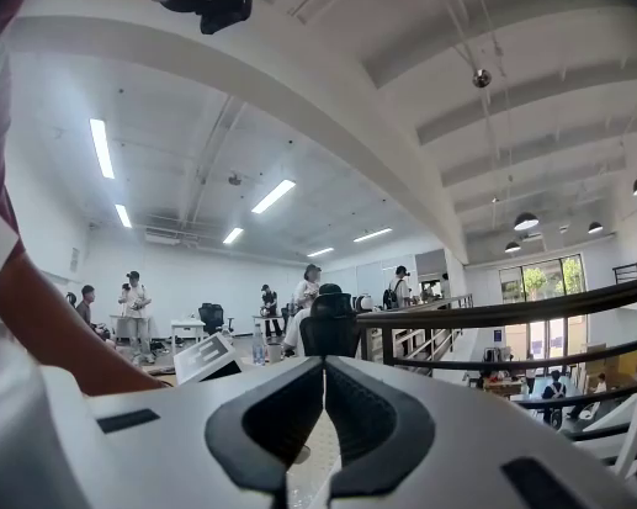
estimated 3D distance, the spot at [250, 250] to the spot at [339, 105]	538.9 cm.
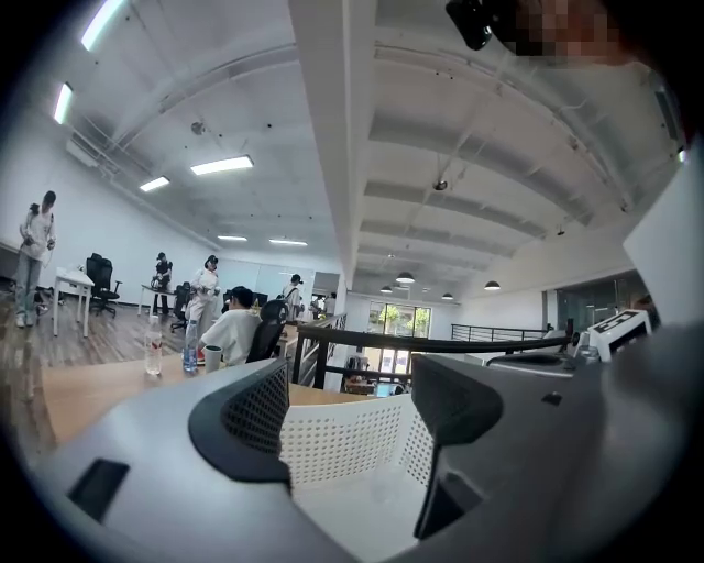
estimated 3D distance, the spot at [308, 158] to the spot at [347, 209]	196.2 cm.
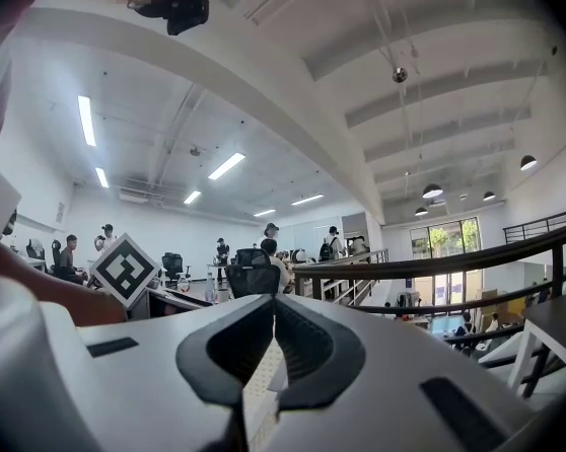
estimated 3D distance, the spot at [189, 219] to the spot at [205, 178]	175.4 cm.
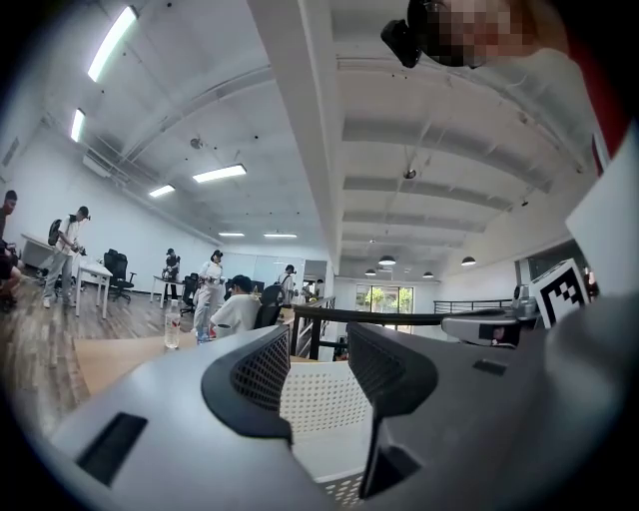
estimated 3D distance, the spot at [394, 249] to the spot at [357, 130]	572.9 cm.
